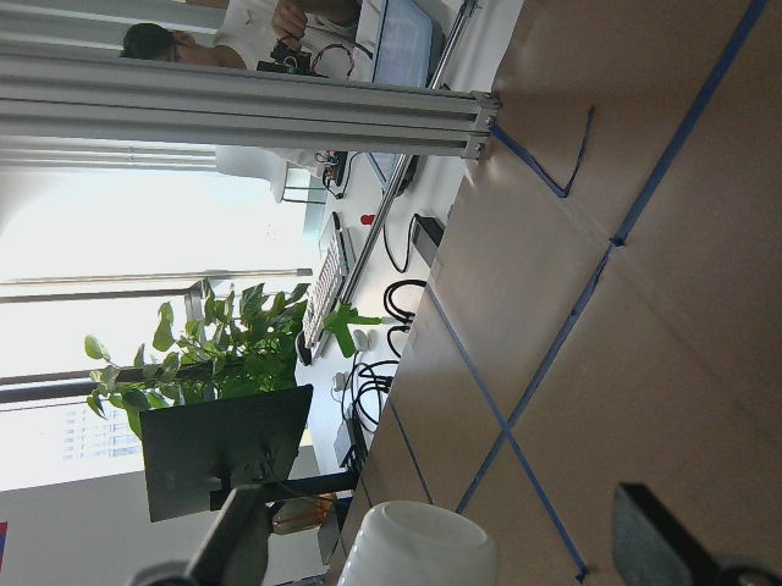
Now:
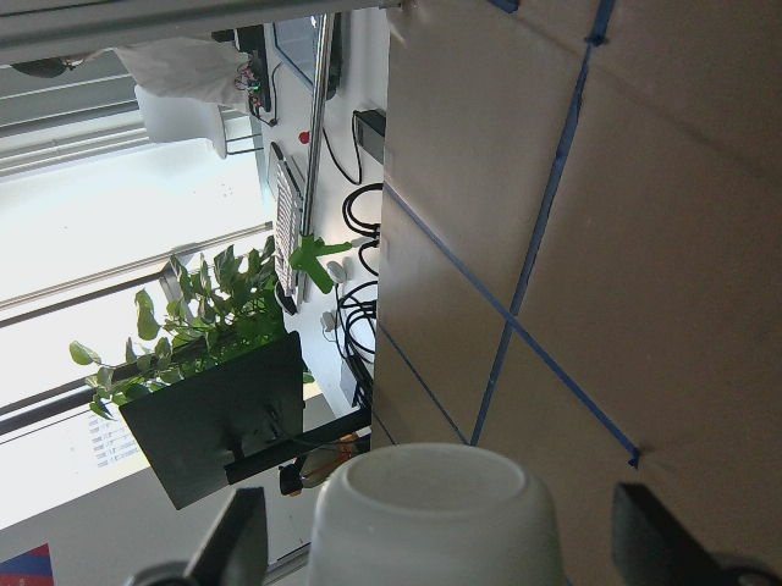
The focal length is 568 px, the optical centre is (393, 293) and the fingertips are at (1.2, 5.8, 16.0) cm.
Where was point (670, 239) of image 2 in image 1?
[642, 405]
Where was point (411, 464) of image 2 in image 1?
[421, 514]
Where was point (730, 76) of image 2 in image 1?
[705, 301]
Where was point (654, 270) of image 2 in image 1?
[626, 424]
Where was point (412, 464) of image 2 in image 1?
[421, 514]
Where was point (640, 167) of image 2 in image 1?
[631, 344]
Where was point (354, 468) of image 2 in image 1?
[388, 506]
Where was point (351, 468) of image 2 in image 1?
[386, 506]
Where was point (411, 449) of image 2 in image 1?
[420, 506]
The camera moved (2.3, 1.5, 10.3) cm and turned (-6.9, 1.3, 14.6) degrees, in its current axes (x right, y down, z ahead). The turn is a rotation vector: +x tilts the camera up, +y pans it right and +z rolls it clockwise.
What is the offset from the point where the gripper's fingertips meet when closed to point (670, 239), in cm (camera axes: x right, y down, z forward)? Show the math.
In image 1: (642, 405)
Lens distortion: small
With the camera's turn undone = (642, 405) rotated by (6.9, -1.3, -14.6) degrees = (636, 272)
Shift in x = 636 - 670 = -34 px
Pixels from centre = 636 - 393 = 243 px
Depth = (focal length * move right - pixels from centre * move ahead) / shift = (568 * 2.3 - 243 * 10.3) / (-34) = (1306.4 - 2502.9) / (-34) = -1196.5 / (-34) = 35.2 cm
Right of the camera = (x - centre x) * depth / focal length = (670 - 393) * 35.2 / 568 = 17.2 cm
Down from the camera = (y - centre y) * depth / focal length = (239 - 293) * 35.2 / 568 = -3.3 cm
Offset = (right, down, depth) - fingertips = (17.2, -3.3, 35.2) - (1.2, 5.8, 16.0) = (16.0, -9.1, 19.2) cm
If I closed now, would that point be between the fingertips? no
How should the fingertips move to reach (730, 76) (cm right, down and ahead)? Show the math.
In image 1: (705, 301)
Lens distortion: small
With the camera's turn undone = (705, 301) rotated by (6.9, -1.3, -14.6) degrees = (676, 156)
Shift in y = 156 - 76 = 80 px
Pixels from centre = 156 - 293 = -137 px
Depth = (focal length * move down - pixels from centre * move ahead) / shift = (568 * 1.5 - (-137) * 10.3) / 80 = (852 - (-1411.1)) / 80 = 2263.1 / 80 = 28.3 cm
Right of the camera = (x - centre x) * depth / focal length = (730 - 393) * 28.3 / 568 = 16.8 cm
Down from the camera = (y - centre y) * depth / focal length = (76 - 293) * 28.3 / 568 = -10.8 cm
Offset = (right, down, depth) - fingertips = (16.8, -10.8, 28.3) - (1.2, 5.8, 16.0) = (15.6, -16.6, 12.3) cm
If I closed now, would that point be between the fingertips? no
